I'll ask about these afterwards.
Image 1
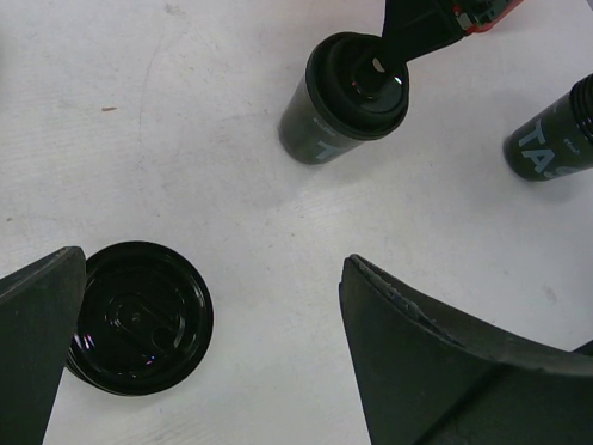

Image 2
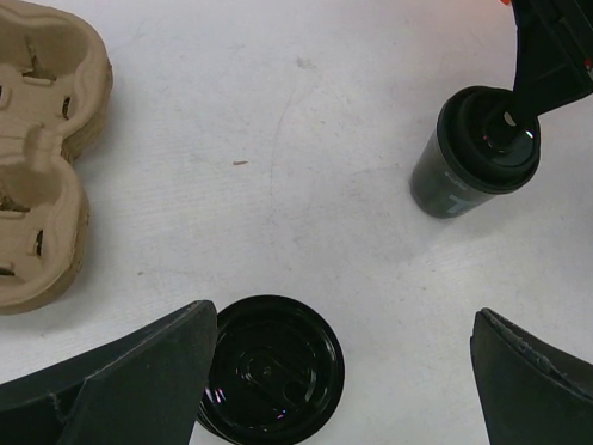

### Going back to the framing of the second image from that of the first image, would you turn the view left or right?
Left.

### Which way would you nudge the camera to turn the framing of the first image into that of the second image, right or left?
Left.

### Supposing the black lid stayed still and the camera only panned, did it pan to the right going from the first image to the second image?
No.

